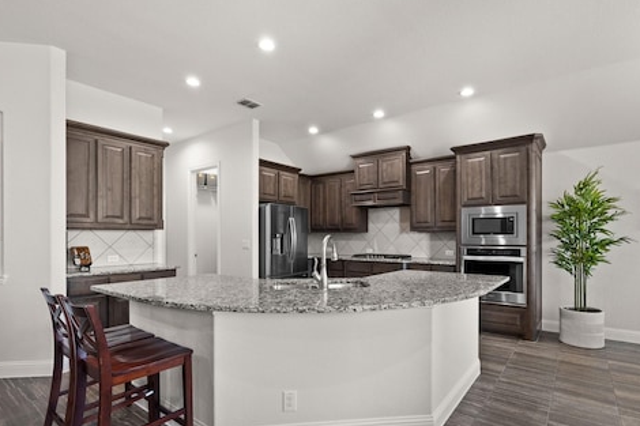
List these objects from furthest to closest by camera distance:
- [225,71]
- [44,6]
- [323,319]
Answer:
[225,71]
[44,6]
[323,319]

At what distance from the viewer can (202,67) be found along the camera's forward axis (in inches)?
140

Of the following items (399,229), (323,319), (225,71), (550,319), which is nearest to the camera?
(323,319)

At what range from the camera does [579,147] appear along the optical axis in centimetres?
426

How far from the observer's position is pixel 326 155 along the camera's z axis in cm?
604

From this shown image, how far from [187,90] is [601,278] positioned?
5308mm

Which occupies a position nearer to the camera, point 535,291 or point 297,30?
point 297,30

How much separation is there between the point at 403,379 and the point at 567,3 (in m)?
2.76

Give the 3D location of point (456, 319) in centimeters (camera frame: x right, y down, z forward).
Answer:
(99, 77, 245)

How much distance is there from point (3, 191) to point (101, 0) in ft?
5.93

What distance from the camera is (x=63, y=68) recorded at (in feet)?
10.9

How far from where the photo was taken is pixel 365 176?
5501 mm

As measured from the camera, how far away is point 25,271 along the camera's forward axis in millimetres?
3094

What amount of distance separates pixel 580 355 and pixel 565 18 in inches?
122

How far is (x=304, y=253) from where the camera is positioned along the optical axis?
5.63 m

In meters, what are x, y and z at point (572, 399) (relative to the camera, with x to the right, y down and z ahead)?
(1.89, 1.40, 2.47)

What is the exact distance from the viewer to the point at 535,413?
227 cm

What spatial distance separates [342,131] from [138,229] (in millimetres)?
3142

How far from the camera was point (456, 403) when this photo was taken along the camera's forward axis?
7.83ft

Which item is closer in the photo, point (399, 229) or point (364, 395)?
point (364, 395)

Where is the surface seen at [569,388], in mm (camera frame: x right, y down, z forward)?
(2007, 1412, 2652)

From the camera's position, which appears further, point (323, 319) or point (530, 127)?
point (530, 127)

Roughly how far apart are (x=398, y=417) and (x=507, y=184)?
3149 mm
